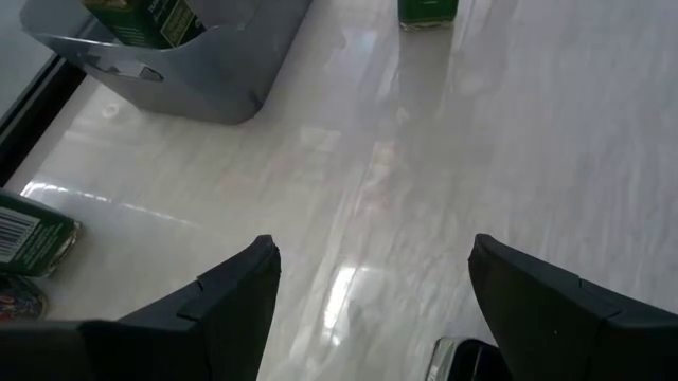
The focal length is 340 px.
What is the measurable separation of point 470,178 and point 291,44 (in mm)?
180

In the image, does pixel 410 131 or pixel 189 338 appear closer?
pixel 189 338

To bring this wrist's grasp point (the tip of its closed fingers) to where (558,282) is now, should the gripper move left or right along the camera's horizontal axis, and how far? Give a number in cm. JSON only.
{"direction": "right", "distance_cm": 3.6}

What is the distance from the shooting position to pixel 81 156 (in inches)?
10.63

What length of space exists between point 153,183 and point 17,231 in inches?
3.07

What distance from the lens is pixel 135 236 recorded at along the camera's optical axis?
23.3 cm

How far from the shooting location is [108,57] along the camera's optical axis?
0.200m

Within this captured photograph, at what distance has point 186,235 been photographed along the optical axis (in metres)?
0.227

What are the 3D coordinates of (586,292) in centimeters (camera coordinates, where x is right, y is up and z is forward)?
(4.8, -2.0, 6.7)

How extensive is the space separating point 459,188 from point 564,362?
150mm

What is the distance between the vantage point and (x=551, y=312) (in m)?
0.069

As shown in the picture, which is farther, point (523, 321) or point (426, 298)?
point (426, 298)

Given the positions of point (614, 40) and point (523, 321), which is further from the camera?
point (614, 40)

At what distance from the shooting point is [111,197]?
9.80 inches

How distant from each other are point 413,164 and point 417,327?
3.86 inches

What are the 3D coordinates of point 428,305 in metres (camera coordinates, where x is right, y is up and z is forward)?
(0.047, -0.061, 0.186)

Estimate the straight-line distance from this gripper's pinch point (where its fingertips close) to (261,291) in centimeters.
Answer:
3.9

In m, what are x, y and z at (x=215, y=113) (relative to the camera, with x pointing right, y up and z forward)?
(-0.089, 0.056, 0.240)

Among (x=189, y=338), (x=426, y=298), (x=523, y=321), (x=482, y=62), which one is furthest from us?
(x=482, y=62)

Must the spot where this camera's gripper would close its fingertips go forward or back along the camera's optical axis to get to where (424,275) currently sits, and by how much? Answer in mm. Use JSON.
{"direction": "forward", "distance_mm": 83}

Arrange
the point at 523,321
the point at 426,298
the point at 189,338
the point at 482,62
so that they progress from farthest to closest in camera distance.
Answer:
the point at 482,62 > the point at 426,298 > the point at 523,321 > the point at 189,338

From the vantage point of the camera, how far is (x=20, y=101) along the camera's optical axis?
283mm

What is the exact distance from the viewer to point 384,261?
199 millimetres

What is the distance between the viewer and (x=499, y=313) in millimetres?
89

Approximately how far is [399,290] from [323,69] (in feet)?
0.572

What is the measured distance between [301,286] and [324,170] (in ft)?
0.249

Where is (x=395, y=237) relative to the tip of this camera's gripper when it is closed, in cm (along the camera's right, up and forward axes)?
(2.2, -0.7, 9.4)
